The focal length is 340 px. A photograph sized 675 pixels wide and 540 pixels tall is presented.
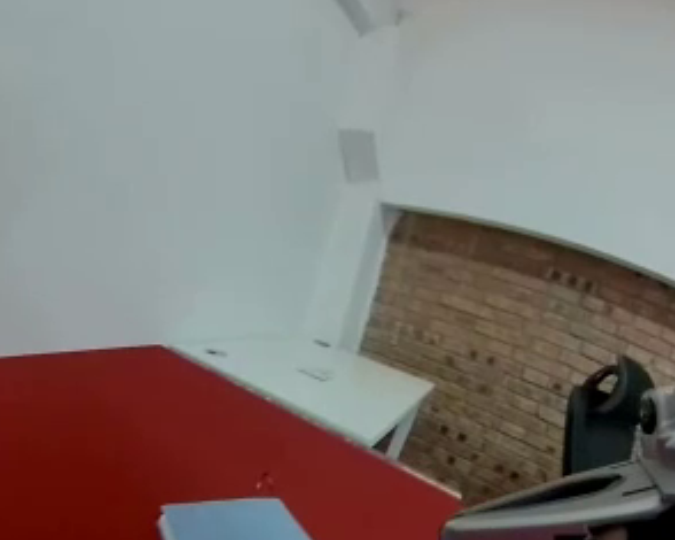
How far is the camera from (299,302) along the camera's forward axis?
4.754 feet

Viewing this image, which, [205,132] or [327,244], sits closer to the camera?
[205,132]

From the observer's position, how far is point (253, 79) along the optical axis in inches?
40.00

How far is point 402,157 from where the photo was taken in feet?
5.341

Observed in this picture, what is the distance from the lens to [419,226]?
1715 millimetres

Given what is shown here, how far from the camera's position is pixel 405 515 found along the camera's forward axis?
397 millimetres

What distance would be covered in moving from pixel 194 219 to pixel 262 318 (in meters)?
0.478

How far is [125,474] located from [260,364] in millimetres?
623

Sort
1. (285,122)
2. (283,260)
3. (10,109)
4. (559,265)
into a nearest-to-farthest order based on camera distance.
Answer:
1. (10,109)
2. (285,122)
3. (283,260)
4. (559,265)

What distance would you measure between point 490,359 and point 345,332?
64.6cm

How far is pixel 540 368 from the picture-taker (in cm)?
139.0

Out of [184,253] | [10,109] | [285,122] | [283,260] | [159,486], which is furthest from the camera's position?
[283,260]

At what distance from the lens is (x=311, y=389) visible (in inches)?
32.21

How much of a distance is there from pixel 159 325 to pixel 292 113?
82.6 centimetres

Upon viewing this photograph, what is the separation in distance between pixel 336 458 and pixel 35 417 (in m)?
0.472

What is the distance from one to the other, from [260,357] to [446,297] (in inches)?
37.70

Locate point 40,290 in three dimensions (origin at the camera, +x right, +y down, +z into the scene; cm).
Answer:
(-57.4, -0.2, 54.1)

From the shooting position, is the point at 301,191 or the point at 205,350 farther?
the point at 301,191

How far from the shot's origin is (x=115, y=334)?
2.326 feet

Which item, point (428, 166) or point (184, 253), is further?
point (428, 166)

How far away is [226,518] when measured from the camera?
10.76 inches

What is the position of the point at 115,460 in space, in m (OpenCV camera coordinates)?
(-0.265, 0.217, 0.314)

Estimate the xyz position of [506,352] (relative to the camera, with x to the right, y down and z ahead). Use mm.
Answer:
(735, 314, 1459)
